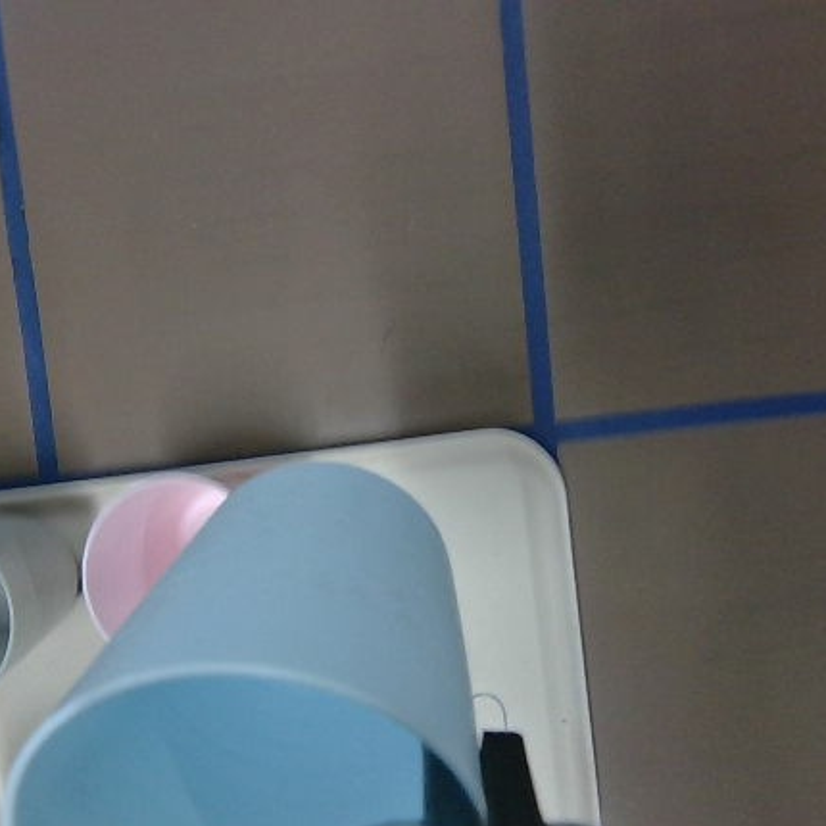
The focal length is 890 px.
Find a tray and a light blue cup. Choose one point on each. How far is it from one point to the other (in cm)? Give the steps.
Tray: pixel (490, 488), depth ≈ 41.7 cm
Light blue cup: pixel (260, 719), depth ≈ 18.0 cm
Difference across the image ≈ 7.8 cm
Depth difference = 41.7 - 18.0 = 23.7 cm
Straight-line distance = √(difference across the image² + depth difference²) = √(7.8² + 23.7²) = 25.0 cm
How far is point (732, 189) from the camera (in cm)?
39.8
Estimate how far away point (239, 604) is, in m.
0.134
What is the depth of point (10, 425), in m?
0.431
